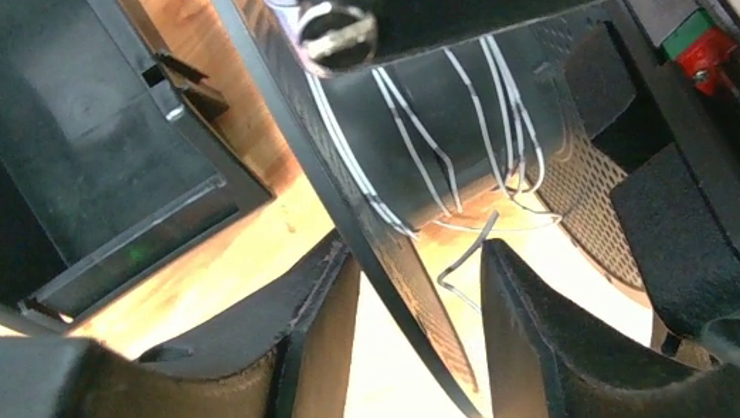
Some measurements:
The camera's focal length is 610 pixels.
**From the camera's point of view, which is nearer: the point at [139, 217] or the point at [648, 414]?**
That's the point at [648, 414].

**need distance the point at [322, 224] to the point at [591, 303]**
Straight line: 13.9 centimeters.

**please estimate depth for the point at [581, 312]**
It's about 9.5 centimeters away.

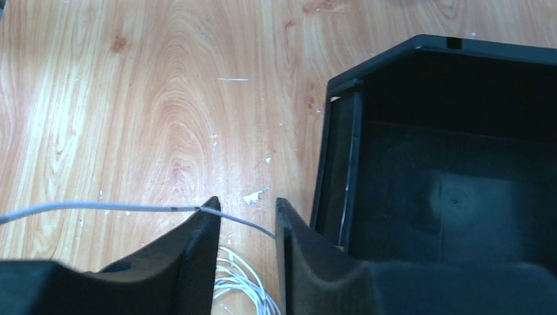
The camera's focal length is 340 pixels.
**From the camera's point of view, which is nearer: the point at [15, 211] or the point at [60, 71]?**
That's the point at [15, 211].

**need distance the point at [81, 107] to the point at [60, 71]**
Straight line: 4.3 centimeters.

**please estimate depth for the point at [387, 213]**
It's about 21.5 centimeters away.

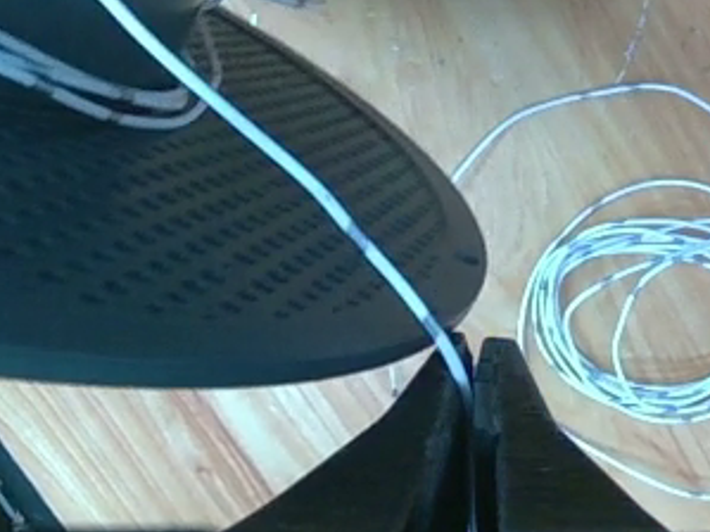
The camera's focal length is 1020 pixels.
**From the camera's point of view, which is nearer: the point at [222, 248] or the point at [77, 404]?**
That's the point at [222, 248].

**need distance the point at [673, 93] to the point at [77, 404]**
Straight line: 20.9 centimeters.

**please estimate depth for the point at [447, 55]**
It's about 28.5 centimeters away.

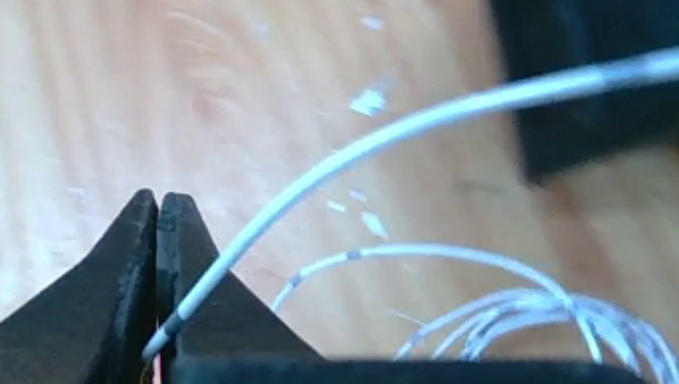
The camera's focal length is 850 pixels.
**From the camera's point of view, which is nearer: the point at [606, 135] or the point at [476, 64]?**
That's the point at [606, 135].

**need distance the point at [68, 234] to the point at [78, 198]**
Straight line: 1.3 centimeters.

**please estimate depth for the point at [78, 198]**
It's about 29.4 centimeters away.

